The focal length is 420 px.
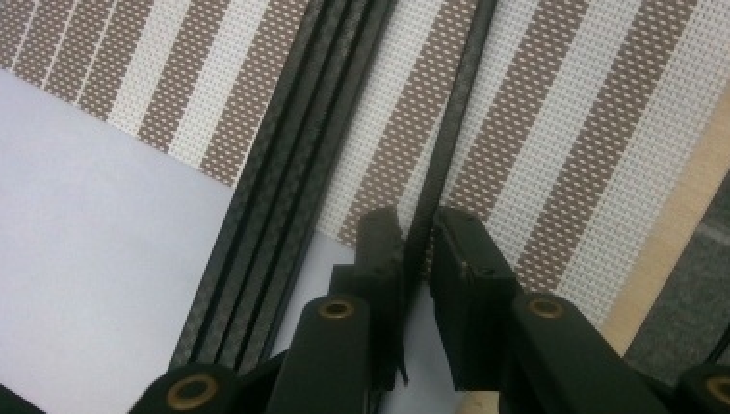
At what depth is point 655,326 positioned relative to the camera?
2.238 ft

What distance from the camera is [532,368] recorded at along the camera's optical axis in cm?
5.8

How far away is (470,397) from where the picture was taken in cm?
12.0

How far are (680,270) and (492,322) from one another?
2.585 ft

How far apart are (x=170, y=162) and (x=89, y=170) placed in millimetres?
28

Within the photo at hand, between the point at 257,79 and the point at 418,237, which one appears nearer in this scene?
the point at 418,237

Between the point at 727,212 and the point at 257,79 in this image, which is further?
the point at 727,212

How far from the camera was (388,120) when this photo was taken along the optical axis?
0.11 metres

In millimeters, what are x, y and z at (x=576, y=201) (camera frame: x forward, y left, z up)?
(105, -54, 1)

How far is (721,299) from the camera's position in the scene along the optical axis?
0.66 metres

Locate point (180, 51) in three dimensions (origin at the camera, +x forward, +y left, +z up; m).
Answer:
(0.125, 0.054, 0.046)

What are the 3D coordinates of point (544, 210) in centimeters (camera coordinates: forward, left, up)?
(10.6, -4.6, -0.1)

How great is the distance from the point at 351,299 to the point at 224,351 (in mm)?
66

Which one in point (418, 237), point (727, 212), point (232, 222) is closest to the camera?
point (418, 237)

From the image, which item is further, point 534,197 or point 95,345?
point 95,345

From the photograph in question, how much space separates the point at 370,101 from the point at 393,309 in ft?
0.20

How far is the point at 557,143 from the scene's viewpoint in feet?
0.35

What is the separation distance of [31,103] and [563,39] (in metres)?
0.16

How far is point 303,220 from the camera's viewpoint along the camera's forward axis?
0.11m

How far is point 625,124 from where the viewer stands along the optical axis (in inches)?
4.04

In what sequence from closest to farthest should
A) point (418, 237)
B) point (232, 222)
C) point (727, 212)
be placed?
point (418, 237)
point (232, 222)
point (727, 212)

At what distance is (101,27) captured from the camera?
12.9 centimetres

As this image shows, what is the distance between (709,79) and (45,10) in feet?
0.62
